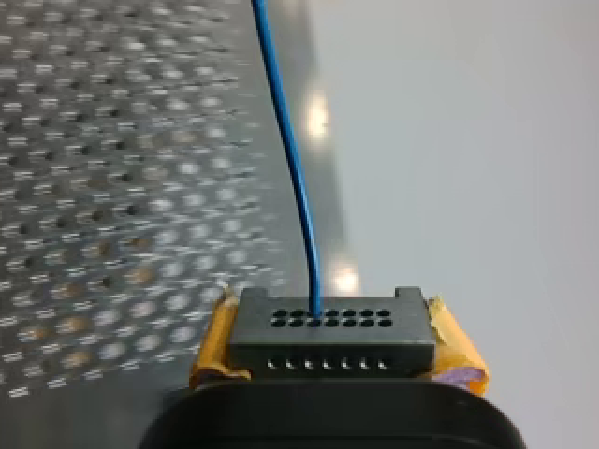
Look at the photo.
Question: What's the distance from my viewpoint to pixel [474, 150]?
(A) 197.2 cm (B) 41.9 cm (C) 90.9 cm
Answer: B

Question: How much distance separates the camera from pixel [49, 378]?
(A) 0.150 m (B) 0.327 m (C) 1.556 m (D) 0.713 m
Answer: B

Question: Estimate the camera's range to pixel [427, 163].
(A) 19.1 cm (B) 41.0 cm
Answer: B

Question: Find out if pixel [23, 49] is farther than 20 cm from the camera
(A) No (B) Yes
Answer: B

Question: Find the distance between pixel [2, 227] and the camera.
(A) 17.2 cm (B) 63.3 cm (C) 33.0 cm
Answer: C

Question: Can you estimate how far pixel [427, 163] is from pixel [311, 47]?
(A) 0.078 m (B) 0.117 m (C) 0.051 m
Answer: B

